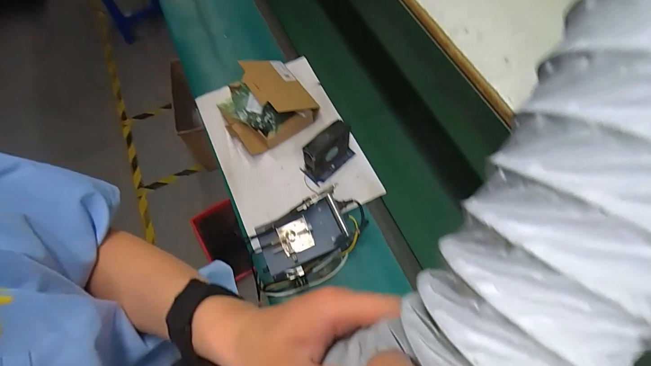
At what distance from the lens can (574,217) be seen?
106 millimetres

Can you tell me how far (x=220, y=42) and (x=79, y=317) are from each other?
1249mm

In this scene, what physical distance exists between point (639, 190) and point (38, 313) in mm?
301

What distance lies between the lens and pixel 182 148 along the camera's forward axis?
80.62 inches

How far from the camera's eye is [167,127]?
1.938 m

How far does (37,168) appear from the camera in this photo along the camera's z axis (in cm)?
26.4

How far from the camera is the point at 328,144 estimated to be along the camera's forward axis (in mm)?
739

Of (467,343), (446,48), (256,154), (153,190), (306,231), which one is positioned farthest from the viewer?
(153,190)

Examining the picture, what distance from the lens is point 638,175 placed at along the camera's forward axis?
99 millimetres

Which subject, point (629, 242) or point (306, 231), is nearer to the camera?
point (629, 242)

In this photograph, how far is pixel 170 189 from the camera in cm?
172.1

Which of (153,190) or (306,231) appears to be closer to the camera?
(306,231)

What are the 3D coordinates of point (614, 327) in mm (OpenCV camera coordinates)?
(94, 47, 103)

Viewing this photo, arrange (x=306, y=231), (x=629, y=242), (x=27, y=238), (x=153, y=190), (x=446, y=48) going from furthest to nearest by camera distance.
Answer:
(x=153, y=190)
(x=306, y=231)
(x=446, y=48)
(x=27, y=238)
(x=629, y=242)

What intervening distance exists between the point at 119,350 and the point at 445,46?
438 millimetres

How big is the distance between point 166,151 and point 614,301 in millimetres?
2261

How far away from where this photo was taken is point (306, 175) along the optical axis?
82.5cm

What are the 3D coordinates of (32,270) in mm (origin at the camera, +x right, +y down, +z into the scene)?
(-200, 60, 215)

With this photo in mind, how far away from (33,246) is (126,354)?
11.5cm

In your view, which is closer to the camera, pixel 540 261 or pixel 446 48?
pixel 540 261

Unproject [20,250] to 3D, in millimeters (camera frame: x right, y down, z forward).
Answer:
(-206, 45, 213)

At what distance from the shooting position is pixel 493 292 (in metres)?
0.117

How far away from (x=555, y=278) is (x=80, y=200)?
345 millimetres
